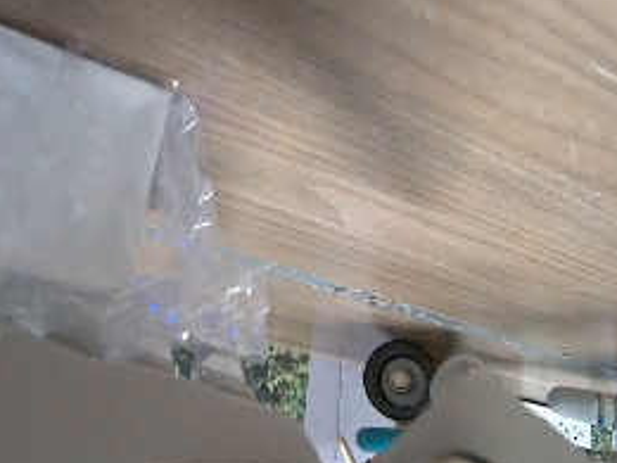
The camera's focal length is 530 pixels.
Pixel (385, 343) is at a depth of 0.45 metres.
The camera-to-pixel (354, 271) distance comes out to 0.28 metres.
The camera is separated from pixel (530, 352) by 0.43 metres.
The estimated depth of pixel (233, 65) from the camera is 0.12 metres.
